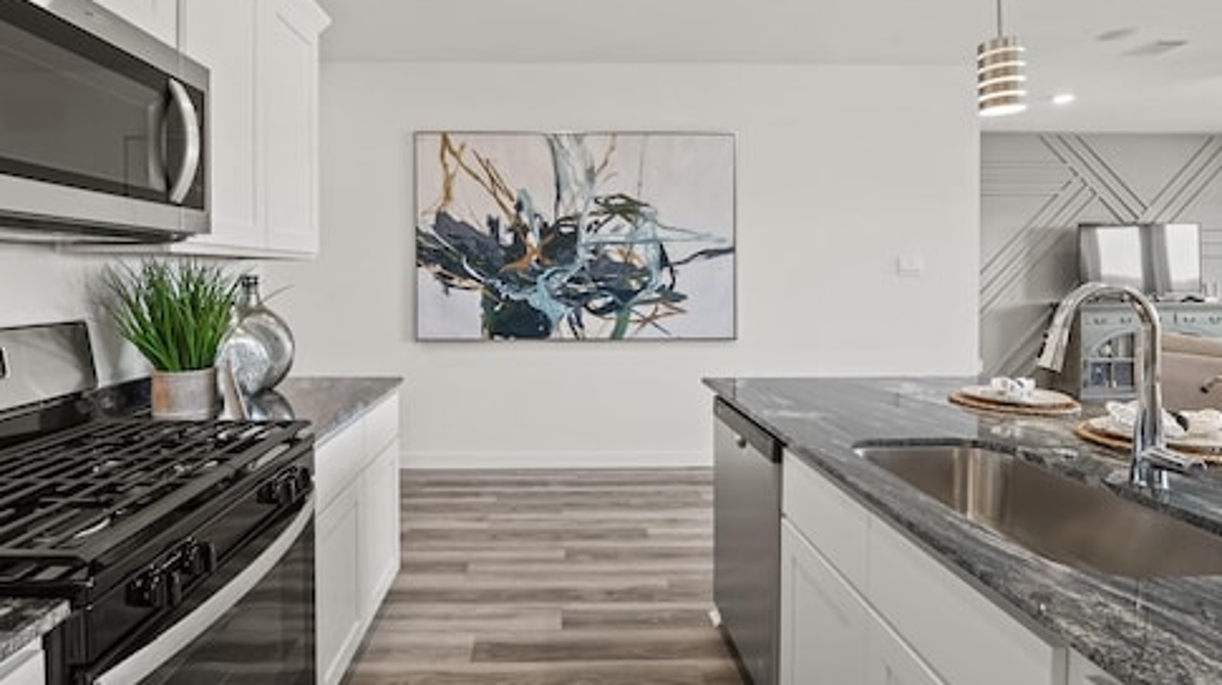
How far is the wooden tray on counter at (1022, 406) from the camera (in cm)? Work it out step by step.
Endpoints: (949, 394), (1080, 407)
Real span: about 36.8 cm
Apparent span = sqrt((1080 - 949)^2 + (407 - 394)^2) = 132 px
Focal length: about 710 px
Depth = focal length * real span / apparent span = 710 * 36.8 / 132 = 197.9 cm
